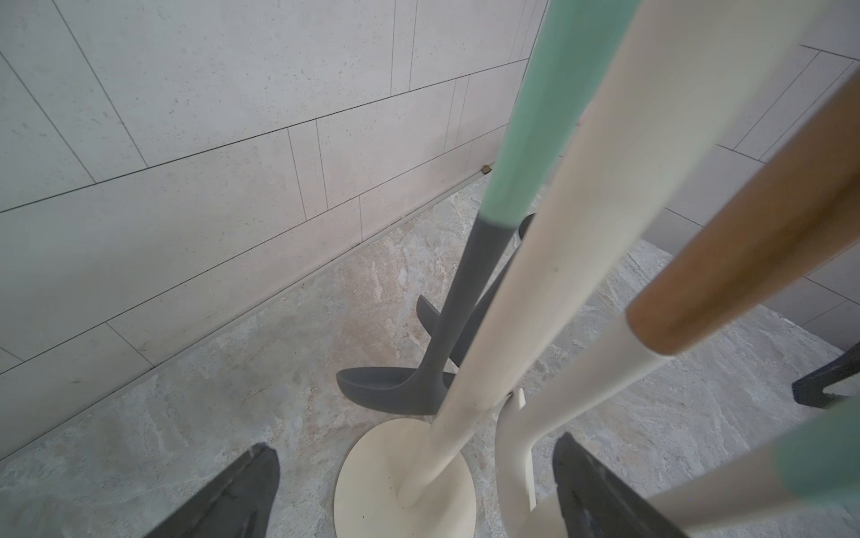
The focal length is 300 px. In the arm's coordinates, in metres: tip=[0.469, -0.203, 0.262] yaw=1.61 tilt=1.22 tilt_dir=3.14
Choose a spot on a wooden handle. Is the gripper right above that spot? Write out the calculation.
Wooden handle: pixel (685, 303)
Spot straight below the gripper: (391, 535)
Gap right in the picture: about 0.060 m
Gap up in the picture: about 0.018 m
Picture right, in the arm's axes = (cos(yaw), sin(yaw)) = (cos(1.61), sin(1.61)) = (-0.039, 0.999)
Picture up, in the arm's axes = (-sin(yaw), cos(yaw)) = (-0.999, -0.039)
Move = gap right * picture right + gap up * picture up = 0.060 * (-0.039, 0.999) + 0.018 * (-0.999, -0.039) = (-0.020, 0.059) m
Target = tip + move = (0.469, -0.203) + (-0.020, 0.059) = (0.449, -0.144) m
Distance to move = sqrt((-0.020)^2 + 0.059^2) = 0.062 m
Lined up (within 0.02 m)? 0.062 >= 0.02, so no
